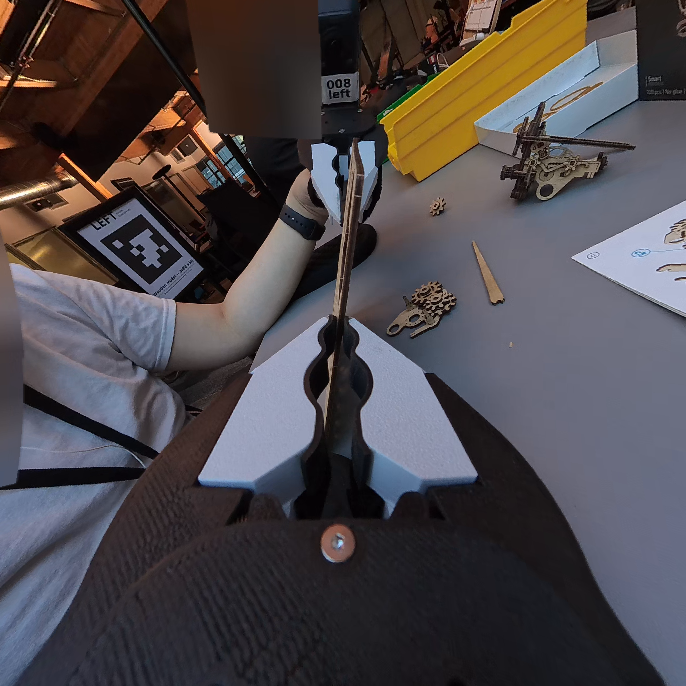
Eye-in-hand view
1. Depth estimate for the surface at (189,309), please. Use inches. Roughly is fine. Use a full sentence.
In this image, the depth of the surface at (189,309) is roughly 17 inches.
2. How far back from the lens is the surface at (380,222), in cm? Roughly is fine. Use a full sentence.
The camera sees the surface at (380,222) at a depth of 49 centimeters.
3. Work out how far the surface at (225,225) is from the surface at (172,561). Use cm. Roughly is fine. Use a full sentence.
Measured in 3D, the distance from the surface at (225,225) to the surface at (172,561) is 271 centimeters.
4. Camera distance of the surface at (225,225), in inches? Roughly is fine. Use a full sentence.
The surface at (225,225) has a depth from the camera of 94 inches.
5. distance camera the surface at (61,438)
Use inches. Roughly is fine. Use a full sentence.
The distance from the camera to the surface at (61,438) is 10 inches.
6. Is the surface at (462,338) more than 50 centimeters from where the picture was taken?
no
